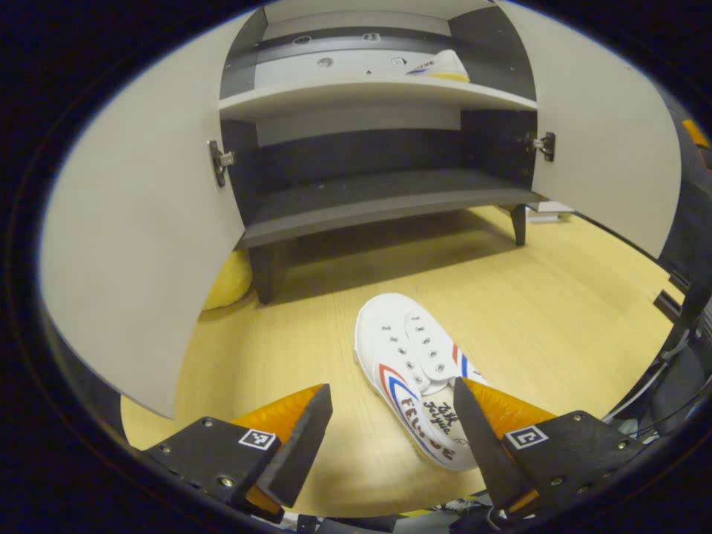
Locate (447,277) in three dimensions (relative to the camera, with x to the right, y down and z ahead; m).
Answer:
(0.137, 0.018, 0.337)

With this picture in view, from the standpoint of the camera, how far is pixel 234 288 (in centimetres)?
32.2

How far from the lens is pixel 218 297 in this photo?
1.024ft

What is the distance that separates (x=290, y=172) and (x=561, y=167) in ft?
1.617

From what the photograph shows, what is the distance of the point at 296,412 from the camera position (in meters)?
0.106

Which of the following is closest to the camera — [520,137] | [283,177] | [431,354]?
[431,354]

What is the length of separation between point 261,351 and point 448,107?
58.1 centimetres

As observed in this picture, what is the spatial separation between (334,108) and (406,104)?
13.7 centimetres

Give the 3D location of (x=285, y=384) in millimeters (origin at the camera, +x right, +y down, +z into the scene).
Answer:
(-85, 150, 232)

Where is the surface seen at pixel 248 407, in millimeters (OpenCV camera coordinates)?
(-129, 175, 202)

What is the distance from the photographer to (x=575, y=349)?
176mm

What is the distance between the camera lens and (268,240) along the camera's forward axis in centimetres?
27.1

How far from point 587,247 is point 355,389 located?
56.5 cm

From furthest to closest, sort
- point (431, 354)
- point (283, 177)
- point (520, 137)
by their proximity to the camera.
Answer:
1. point (283, 177)
2. point (520, 137)
3. point (431, 354)

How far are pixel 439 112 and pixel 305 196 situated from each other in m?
0.348

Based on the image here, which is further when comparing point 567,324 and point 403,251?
point 403,251

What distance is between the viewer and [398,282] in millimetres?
348

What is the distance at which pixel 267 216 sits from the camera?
31.7cm

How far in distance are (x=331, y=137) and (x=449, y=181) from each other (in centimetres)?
24.0

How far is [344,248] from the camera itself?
1.482 feet

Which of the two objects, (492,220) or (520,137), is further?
(492,220)

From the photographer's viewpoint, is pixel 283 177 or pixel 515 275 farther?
pixel 283 177

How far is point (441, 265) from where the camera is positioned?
1.199 ft
